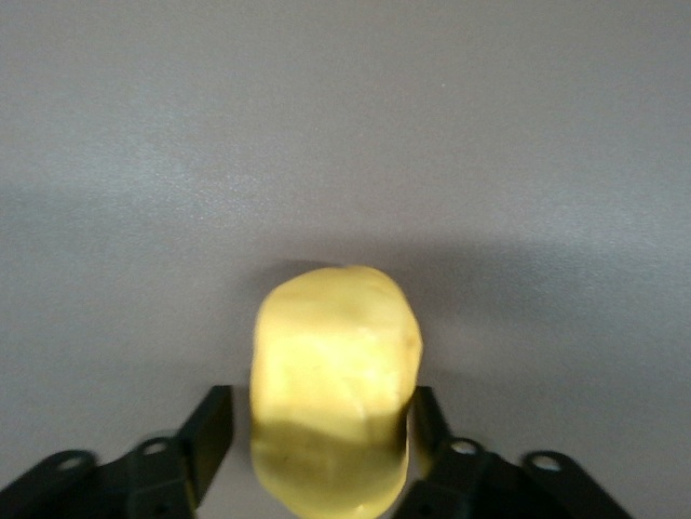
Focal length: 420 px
[INFO] the point at column 610, row 89 depth estimate: 16.2 cm.
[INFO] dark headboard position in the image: Not in this picture.
[INFO] the potato z-depth: 12.3 cm.
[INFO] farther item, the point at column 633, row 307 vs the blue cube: Blue cube not found.
